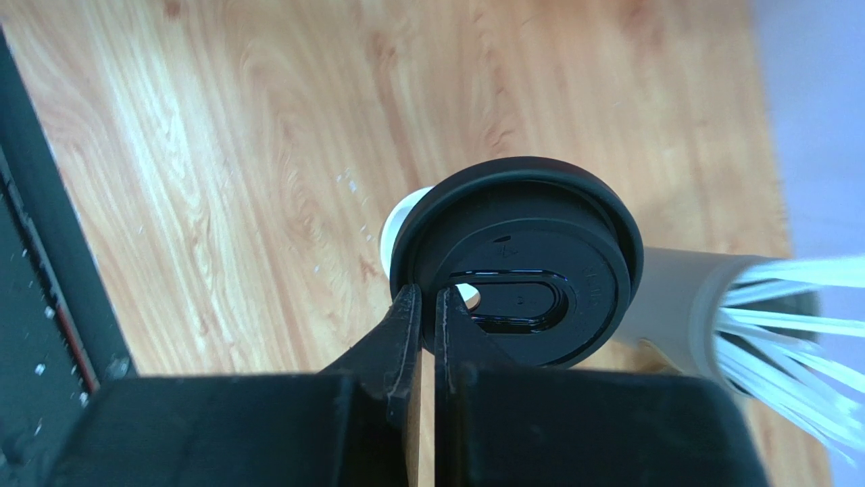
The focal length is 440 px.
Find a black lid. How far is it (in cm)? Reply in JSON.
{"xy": [521, 228], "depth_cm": 12.9}
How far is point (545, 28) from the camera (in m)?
0.428
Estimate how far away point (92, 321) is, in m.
0.352
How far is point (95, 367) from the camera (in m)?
0.360
